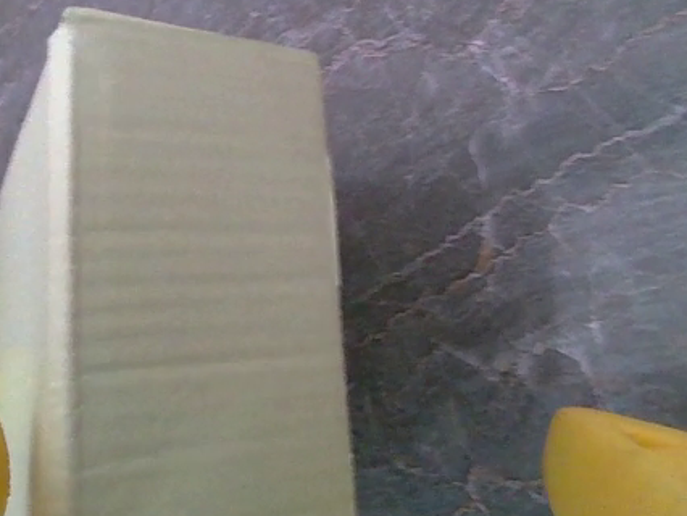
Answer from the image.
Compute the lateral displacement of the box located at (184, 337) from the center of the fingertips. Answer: Left 1.2cm.
